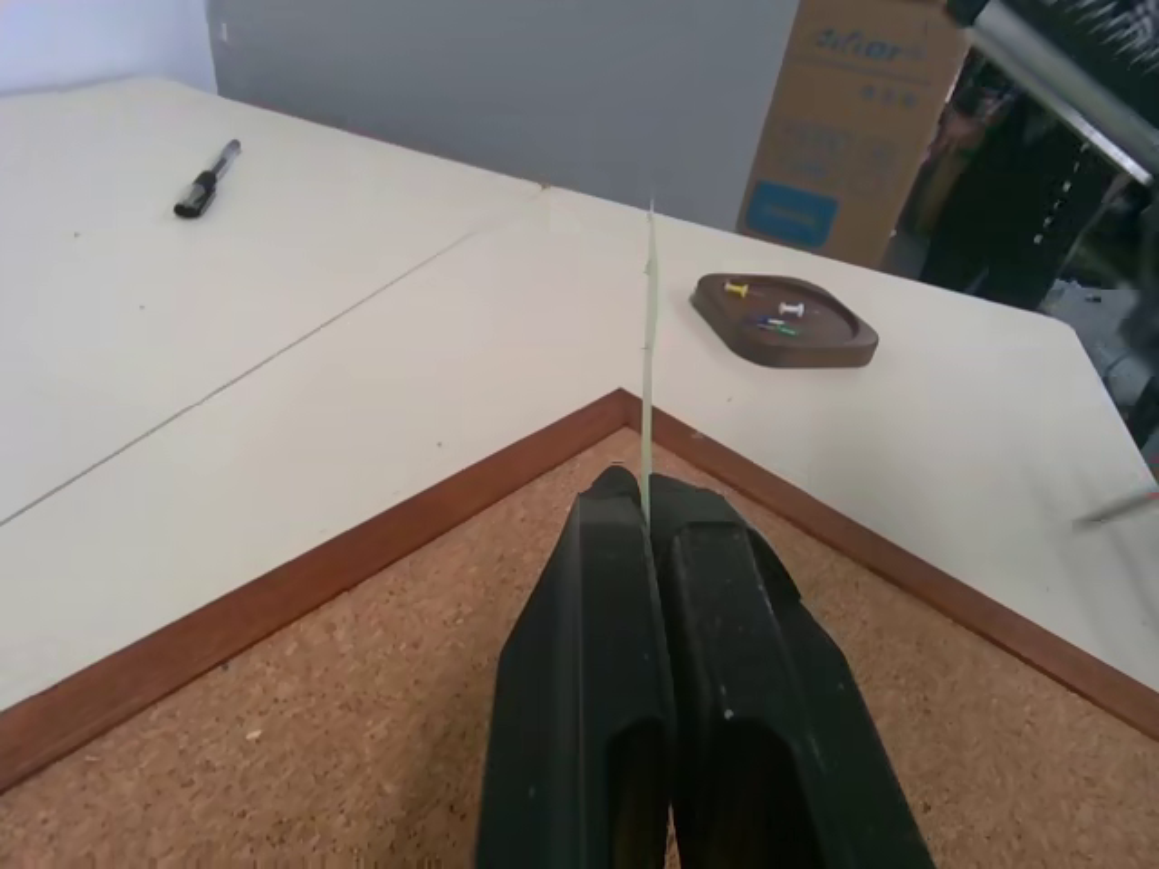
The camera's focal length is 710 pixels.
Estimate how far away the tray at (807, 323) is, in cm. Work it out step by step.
Real size ~ 9.8 cm
Endpoints: (702, 316), (872, 328)
Apparent size = sqrt((872 - 702)**2 + (328 - 316)**2) = 170 px
Distance from the camera = focal length * real size / apparent size = 710 * 9.8 / 170 = 40.9 cm
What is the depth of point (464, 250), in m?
0.44
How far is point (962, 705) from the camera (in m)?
0.20
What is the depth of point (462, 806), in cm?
15.2
